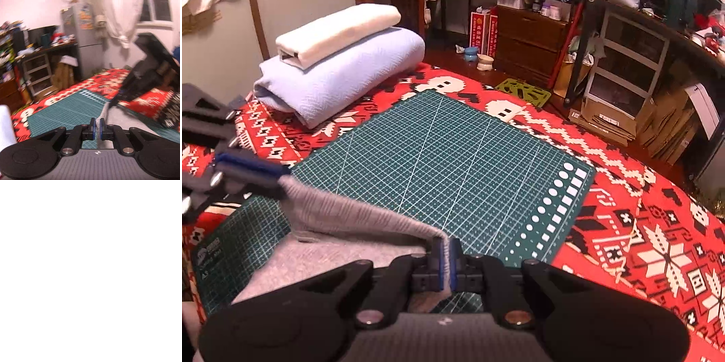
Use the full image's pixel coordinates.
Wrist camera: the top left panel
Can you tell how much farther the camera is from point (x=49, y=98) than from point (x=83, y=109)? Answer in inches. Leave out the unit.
4.8
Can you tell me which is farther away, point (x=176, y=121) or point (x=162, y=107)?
point (x=162, y=107)
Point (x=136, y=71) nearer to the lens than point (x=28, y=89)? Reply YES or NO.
YES
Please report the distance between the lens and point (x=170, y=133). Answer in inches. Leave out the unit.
7.6
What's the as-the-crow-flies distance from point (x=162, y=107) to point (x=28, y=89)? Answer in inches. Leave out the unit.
61.8
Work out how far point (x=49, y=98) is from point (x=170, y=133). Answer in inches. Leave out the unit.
20.0
